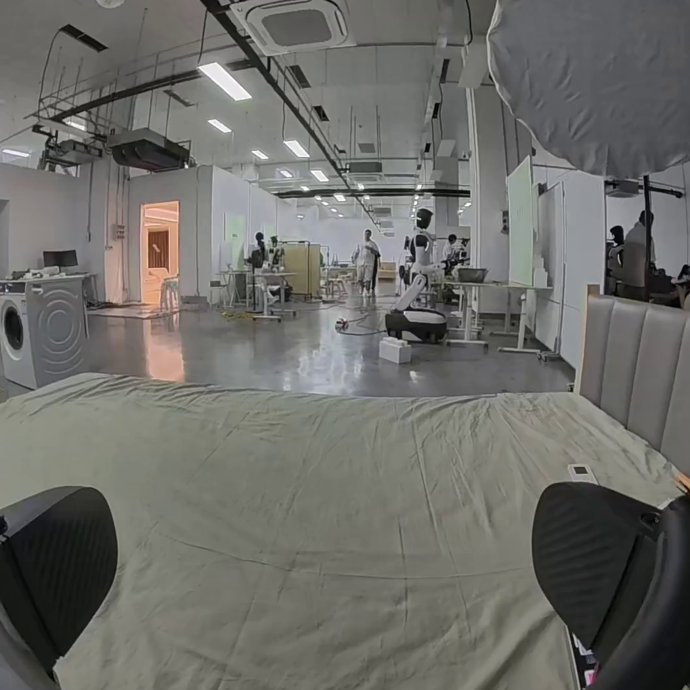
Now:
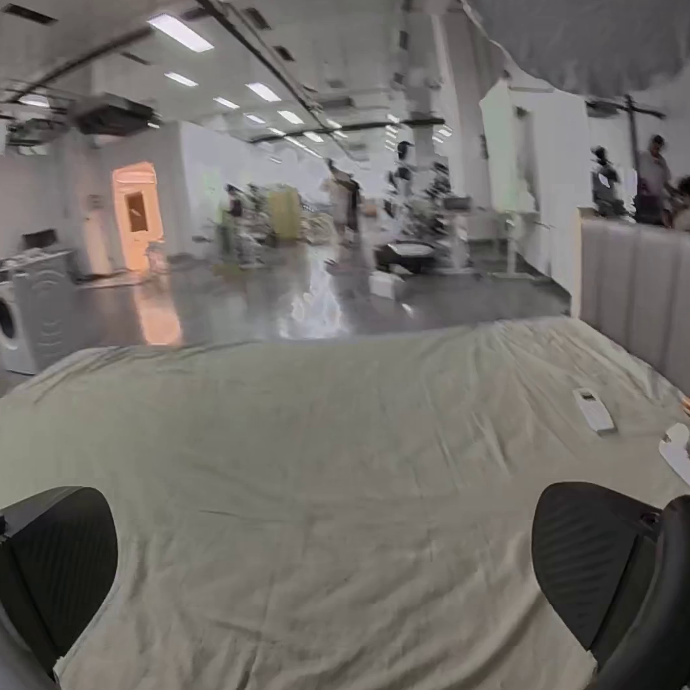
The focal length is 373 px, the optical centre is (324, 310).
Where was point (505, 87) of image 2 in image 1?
[530, 164]
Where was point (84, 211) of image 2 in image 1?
[107, 239]
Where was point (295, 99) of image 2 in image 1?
[325, 158]
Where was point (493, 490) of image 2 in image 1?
[476, 555]
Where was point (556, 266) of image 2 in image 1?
[564, 342]
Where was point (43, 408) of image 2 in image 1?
[41, 420]
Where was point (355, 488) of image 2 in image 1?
[339, 539]
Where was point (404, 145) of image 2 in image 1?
[424, 213]
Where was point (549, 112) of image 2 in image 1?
[569, 190]
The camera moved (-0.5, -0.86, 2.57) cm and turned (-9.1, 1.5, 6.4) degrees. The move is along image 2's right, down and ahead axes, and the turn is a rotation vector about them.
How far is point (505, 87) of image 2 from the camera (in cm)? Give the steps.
In image 1: (530, 164)
Lens distortion: too large to triangulate
Depth by eye ≈ 326.0 cm
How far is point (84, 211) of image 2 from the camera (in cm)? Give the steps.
In image 1: (107, 239)
Lens distortion: too large to triangulate
Depth by eye ≈ 631.7 cm
